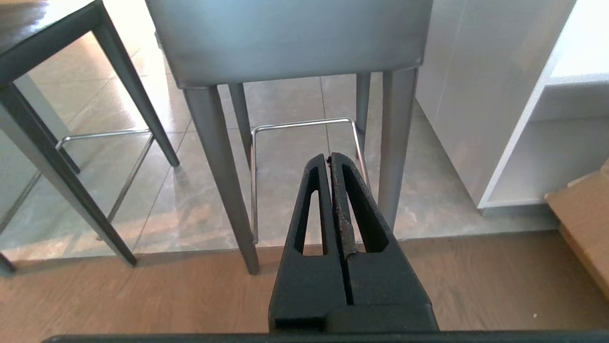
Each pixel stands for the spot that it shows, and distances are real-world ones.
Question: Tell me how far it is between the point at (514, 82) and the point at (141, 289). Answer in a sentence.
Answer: That's roughly 938 mm.

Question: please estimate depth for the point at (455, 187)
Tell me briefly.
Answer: Approximately 928 mm.

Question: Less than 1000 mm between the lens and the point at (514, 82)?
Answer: Yes.

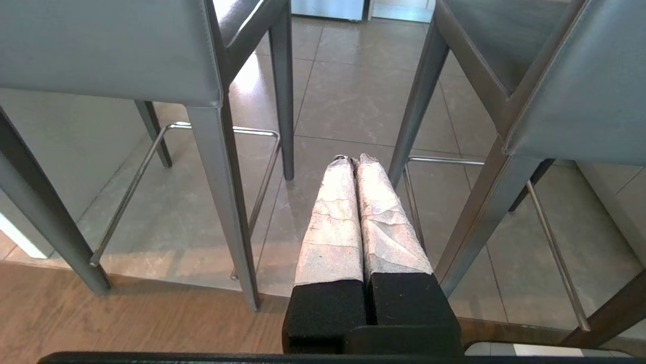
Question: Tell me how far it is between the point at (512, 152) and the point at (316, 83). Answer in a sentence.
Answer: That's roughly 1184 mm.

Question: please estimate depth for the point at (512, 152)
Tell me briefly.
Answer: Approximately 332 mm.

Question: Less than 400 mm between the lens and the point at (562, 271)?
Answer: No.

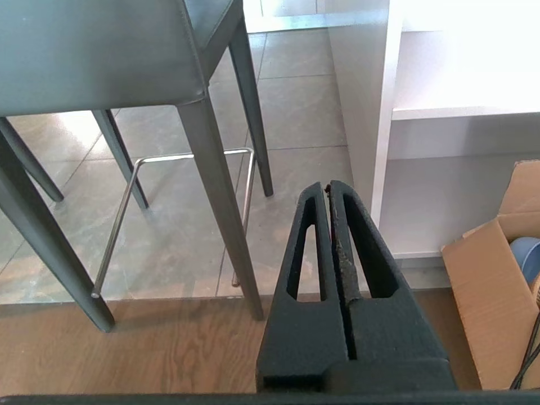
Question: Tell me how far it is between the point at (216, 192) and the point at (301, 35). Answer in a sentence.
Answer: That's roughly 1604 mm.

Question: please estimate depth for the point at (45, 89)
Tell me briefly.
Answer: Approximately 461 mm.

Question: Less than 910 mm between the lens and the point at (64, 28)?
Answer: Yes.

